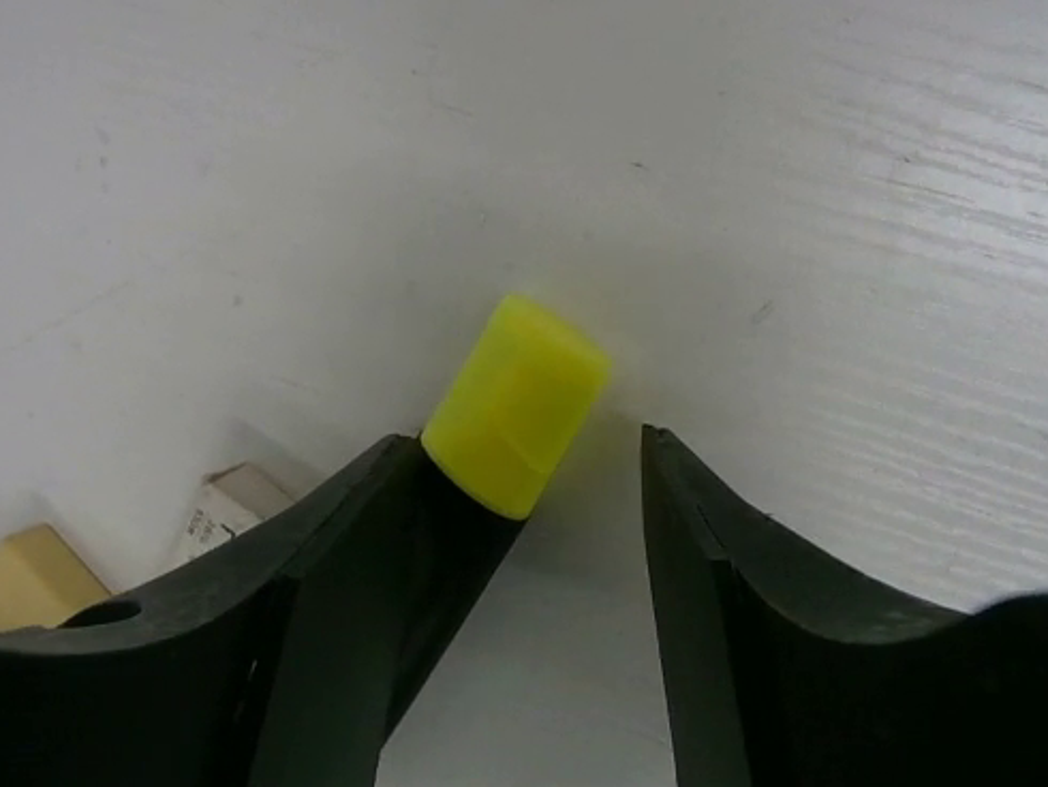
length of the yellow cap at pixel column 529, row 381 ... 3.4 cm
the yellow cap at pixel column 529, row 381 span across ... 2.3 cm
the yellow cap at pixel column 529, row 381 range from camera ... 14.7 cm
